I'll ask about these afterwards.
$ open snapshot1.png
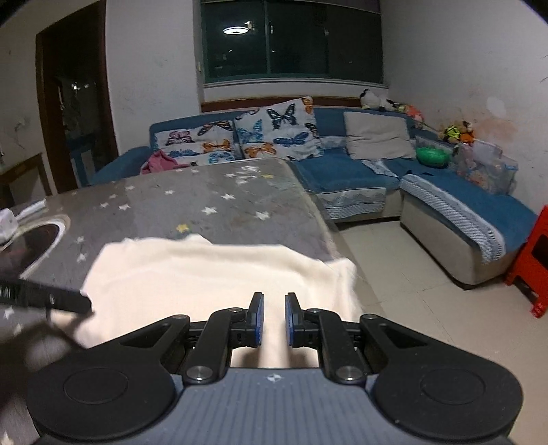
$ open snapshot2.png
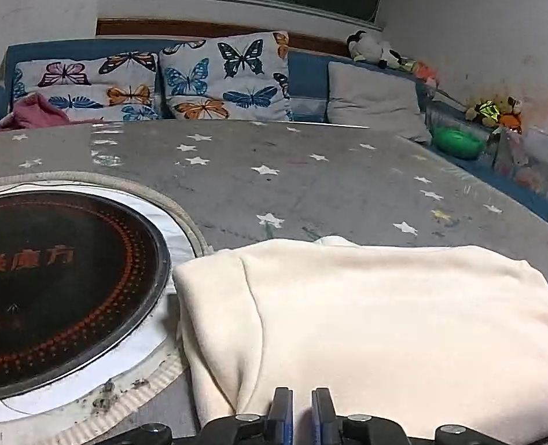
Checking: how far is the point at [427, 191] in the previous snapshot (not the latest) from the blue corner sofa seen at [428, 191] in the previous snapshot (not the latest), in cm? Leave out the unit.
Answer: 0.9
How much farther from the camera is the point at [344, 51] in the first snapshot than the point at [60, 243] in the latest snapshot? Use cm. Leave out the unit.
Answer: 195.6
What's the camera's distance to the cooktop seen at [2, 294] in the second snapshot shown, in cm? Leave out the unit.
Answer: 21.7
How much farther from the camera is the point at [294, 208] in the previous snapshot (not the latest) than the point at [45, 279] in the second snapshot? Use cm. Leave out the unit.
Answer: 14.0
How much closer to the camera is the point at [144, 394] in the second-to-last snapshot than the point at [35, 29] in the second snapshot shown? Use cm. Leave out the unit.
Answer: 151.0
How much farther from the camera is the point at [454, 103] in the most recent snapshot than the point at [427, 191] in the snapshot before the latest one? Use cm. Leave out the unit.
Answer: 118.8
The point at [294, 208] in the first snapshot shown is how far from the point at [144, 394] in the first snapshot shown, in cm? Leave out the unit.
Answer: 34.8
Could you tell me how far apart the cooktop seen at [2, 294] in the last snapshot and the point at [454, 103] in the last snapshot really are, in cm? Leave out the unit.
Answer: 264.9
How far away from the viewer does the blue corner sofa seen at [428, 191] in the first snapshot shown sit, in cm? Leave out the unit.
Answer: 122.1
